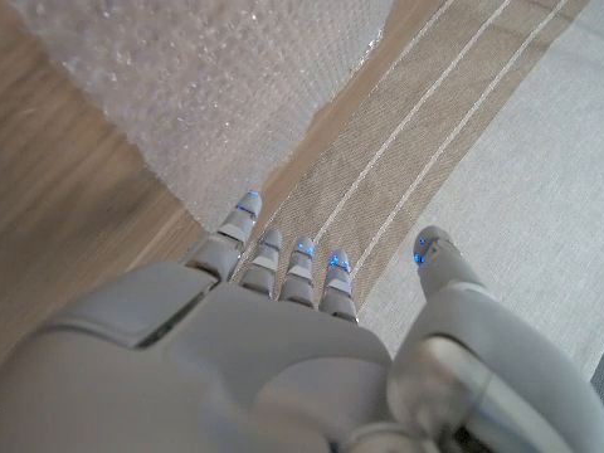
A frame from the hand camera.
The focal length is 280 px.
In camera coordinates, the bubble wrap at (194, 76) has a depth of 0.16 m.
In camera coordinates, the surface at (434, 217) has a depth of 0.64 m.
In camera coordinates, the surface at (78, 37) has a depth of 0.11 m.
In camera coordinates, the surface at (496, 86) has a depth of 0.69 m.
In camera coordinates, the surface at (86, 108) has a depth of 0.13 m.
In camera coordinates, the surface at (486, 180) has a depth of 0.66 m.
